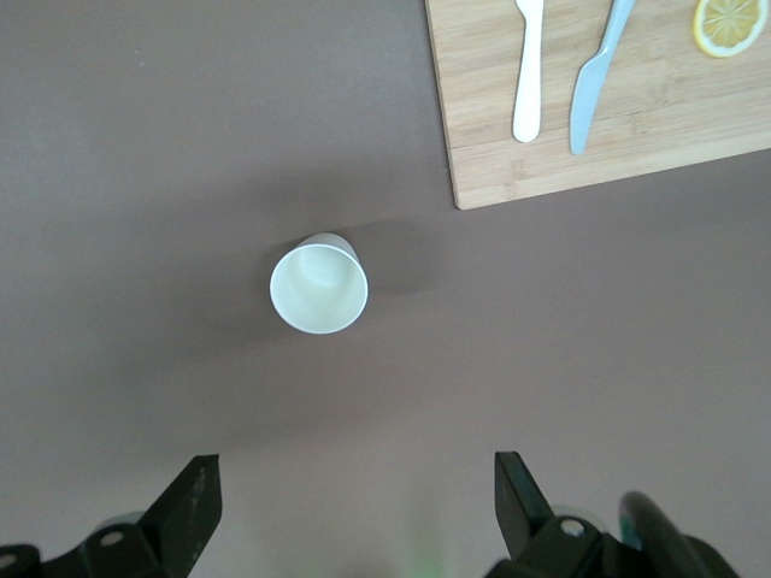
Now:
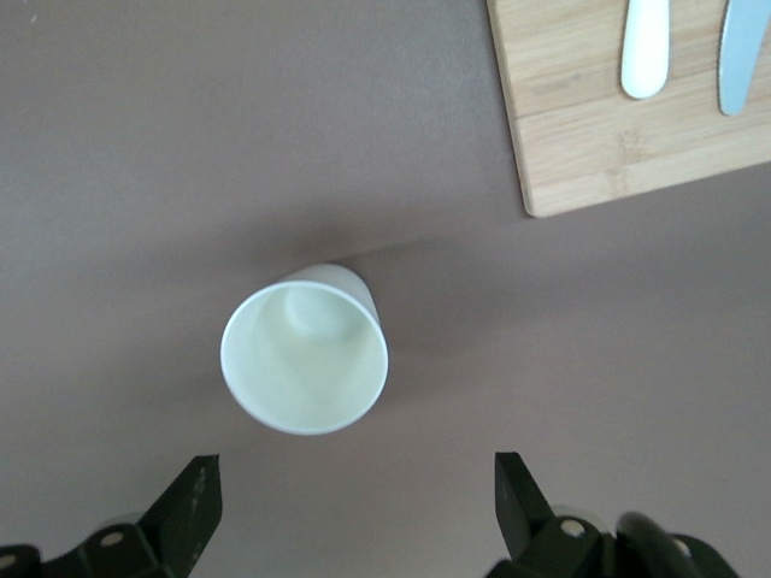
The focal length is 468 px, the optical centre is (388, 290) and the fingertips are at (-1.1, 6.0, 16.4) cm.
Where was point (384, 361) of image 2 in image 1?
[365, 291]
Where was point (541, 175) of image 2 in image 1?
[464, 184]
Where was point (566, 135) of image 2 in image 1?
[480, 160]
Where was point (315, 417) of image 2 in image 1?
[320, 325]
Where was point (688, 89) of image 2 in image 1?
[552, 138]
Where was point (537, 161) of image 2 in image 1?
[462, 176]
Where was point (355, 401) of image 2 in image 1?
[346, 316]
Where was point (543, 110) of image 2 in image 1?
[467, 144]
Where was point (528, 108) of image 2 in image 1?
[457, 143]
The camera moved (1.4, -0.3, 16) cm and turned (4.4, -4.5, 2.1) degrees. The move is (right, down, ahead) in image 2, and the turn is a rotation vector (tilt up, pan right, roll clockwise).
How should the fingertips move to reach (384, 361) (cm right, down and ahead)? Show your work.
Match in image 1: (365, 291)
Lens distortion: small
Corrected for the turn = (365, 291) rotated by (-4.4, 4.5, -2.1) degrees = (402, 327)
Shift in y = 327 - 361 = -34 px
Pixels from centre = 327 - 290 = 37 px
Depth = (focal length × move down - pixels from centre × move ahead) / shift = (468 × (-0.3) - 37 × 16) / (-34) = (-140.4 - 592) / (-34) = -732.4 / (-34) = 21.5 cm
Right of the camera = (x - centre x) × depth / focal length = (384 - 388) × 21.5 / 468 = -0.2 cm
Down from the camera = (y - centre y) × depth / focal length = (361 - 290) × 21.5 / 468 = 3.3 cm
From the fingertips = (right, down, depth) - fingertips = (-0.2, 3.3, 21.5) - (-1.1, 6.0, 16.4) = (0.9, -2.7, 5.1) cm
Between the fingers? no
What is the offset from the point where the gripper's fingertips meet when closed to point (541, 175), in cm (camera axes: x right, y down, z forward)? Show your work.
Match in image 1: (464, 184)
Lens distortion: small
Corrected for the turn = (464, 184) rotated by (-4.4, 4.5, -2.1) degrees = (498, 216)
Shift in x = 498 - 541 = -43 px
Pixels from centre = 498 - 388 = 110 px
Depth = (focal length × move right - pixels from centre × move ahead) / shift = (468 × 1.4 - 110 × 16) / (-43) = (655.2 - 1760) / (-43) = -1104.8 / (-43) = 25.7 cm
Right of the camera = (x - centre x) × depth / focal length = (541 - 388) × 25.7 / 468 = 8.4 cm
Down from the camera = (y - centre y) × depth / focal length = (175 - 290) × 25.7 / 468 = -6.3 cm
From the fingertips = (right, down, depth) - fingertips = (8.4, -6.3, 25.7) - (-1.1, 6.0, 16.4) = (9.5, -12.3, 9.3) cm
Between the fingers? no
